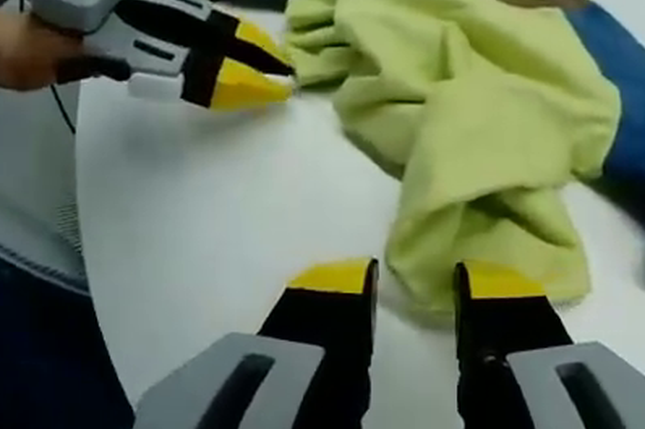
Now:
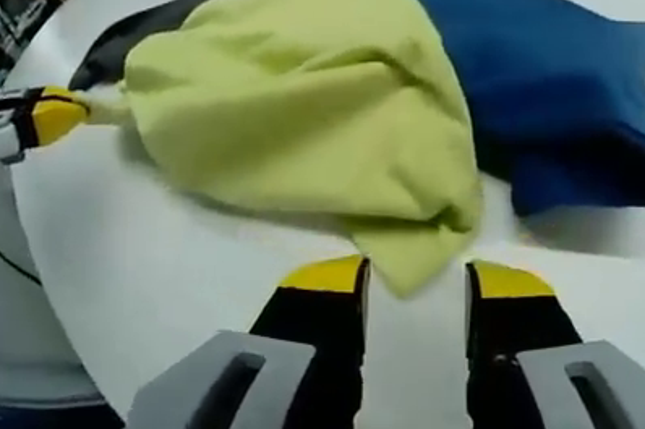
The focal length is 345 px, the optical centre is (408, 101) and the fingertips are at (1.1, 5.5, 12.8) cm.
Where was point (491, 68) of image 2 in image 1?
out of view
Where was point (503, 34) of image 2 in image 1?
out of view
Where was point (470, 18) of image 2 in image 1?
[634, 84]
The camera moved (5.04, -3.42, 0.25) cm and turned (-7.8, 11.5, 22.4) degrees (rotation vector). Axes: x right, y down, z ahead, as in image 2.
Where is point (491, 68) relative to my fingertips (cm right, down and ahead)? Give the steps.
In image 1: out of view, so can't triangulate
Depth by eye ≈ 17.1 cm
Right of the camera = (x - centre x) · depth / focal length = (491 - 408) · 17.1 / 345 = 4.1 cm
Down from the camera = (y - centre y) · depth / focal length = (68 - 101) · 17.1 / 345 = -1.6 cm
From the fingertips = (right, down, depth) - fingertips = (4.1, -1.6, 17.1) - (1.1, 5.5, 12.8) = (3.0, -7.1, 4.3) cm
Would the fingertips close on that exact spot? no
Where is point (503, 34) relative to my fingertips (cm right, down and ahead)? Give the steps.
In image 1: out of view, so can't triangulate
Depth by eye ≈ 18.8 cm
Right of the camera ≈ 5.4 cm
Down from the camera ≈ -3.8 cm
From the fingertips = (right, down, depth) - fingertips = (5.4, -3.8, 18.8) - (1.1, 5.5, 12.8) = (4.3, -9.3, 6.0) cm
Would the fingertips close on that exact spot? no
